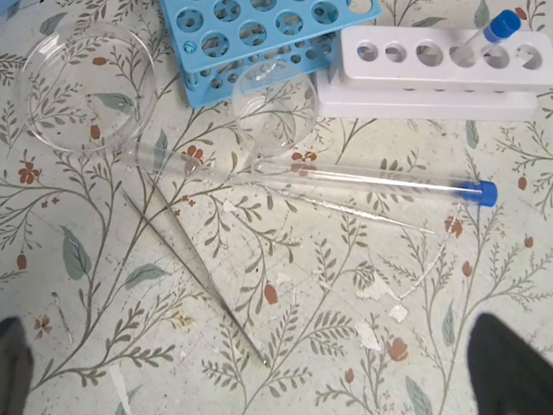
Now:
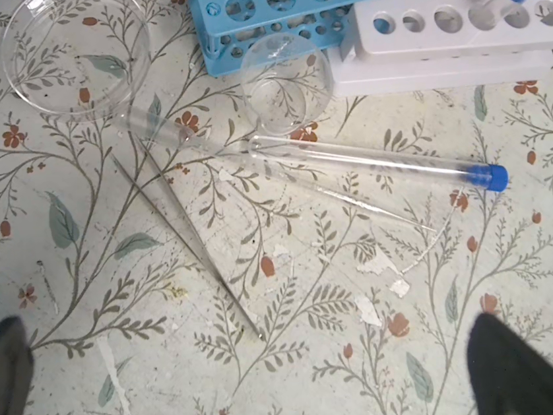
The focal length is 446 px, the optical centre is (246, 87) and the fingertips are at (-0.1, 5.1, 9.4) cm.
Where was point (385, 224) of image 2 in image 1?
[382, 251]
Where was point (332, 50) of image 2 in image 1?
[318, 75]
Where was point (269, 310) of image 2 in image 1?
[273, 337]
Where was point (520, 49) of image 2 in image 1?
[503, 89]
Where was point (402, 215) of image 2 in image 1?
[399, 241]
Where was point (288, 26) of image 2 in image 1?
[263, 58]
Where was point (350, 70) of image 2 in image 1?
[335, 94]
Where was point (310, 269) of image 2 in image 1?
[311, 296]
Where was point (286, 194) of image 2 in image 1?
[287, 223]
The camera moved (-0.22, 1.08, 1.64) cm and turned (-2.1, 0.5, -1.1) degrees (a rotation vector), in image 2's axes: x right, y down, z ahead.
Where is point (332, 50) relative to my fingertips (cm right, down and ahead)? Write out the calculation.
Same point in image 1: (318, 75)
Lens distortion: small, but non-square pixels can throw off triangulation
Depth by eye: about 29.3 cm
Right of the camera = (x - centre x) * depth / focal length = (332 - 246) * 29.3 / 446 = 5.6 cm
Down from the camera = (y - centre y) * depth / focal length = (50 - 87) * 29.3 / 446 = -2.4 cm
Offset = (right, down, depth) - fingertips = (5.6, -2.4, 29.3) - (-0.1, 5.1, 9.4) = (5.7, -7.5, 19.9) cm
Between the fingers? no
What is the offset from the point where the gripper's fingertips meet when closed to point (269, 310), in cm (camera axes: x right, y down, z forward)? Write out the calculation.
Same point in image 1: (273, 337)
Lens distortion: small
With the camera's turn undone = (273, 337) rotated by (2.1, -0.5, 1.1) degrees = (264, 316)
Parallax in y = 316 - 310 = 6 px, too small to triangulate
Depth by eye: about 25.2 cm
Right of the camera: about 1.3 cm
Down from the camera: about 11.8 cm
Offset = (right, down, depth) - fingertips = (1.3, 11.8, 25.2) - (-0.1, 5.1, 9.4) = (1.4, 6.7, 15.8) cm
Between the fingers? no
